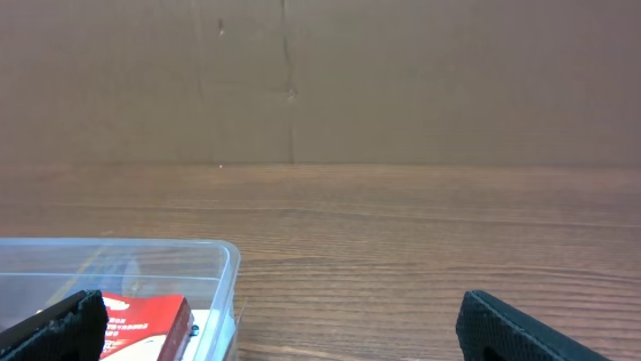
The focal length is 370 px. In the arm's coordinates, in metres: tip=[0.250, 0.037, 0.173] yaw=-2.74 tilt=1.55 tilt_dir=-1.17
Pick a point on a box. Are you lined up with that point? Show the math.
Box: pixel (17, 274)
Going straight down, the gripper lands: below the picture
Gap right in the picture ~ -0.235 m
Gap up in the picture ~ 0.177 m
Picture right, in the arm's axes = (cos(yaw), sin(yaw)) = (cos(-2.74), sin(-2.74)) = (-0.920, -0.391)
Picture up, in the arm's axes = (-sin(yaw), cos(yaw)) = (0.391, -0.920)
Move = gap right * picture right + gap up * picture up = -0.235 * (-0.920, -0.391) + 0.177 * (0.391, -0.920) = (0.285, -0.071) m
Goal = tip + move = (0.250, 0.037) + (0.285, -0.071) = (0.535, -0.034) m
Distance to move = sqrt(0.285**2 + (-0.071)**2) = 0.294 m
Lined up (within 0.02 m)? 0.294 >= 0.02, so no
